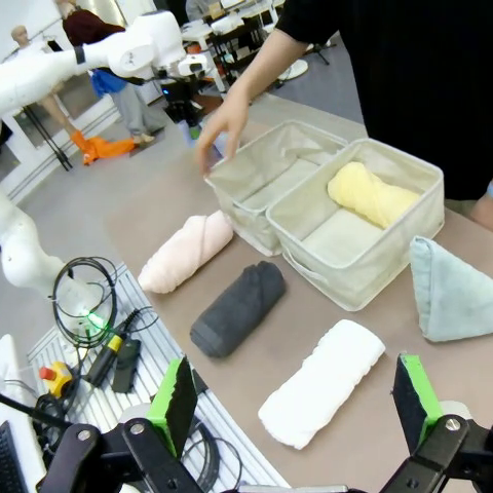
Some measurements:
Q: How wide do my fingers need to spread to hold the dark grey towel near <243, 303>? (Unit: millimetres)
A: around 86 mm
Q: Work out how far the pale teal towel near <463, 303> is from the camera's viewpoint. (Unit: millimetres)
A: around 514 mm
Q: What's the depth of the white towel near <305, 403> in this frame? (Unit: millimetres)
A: around 515 mm
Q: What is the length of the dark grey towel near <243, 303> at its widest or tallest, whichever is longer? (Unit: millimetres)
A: around 208 mm
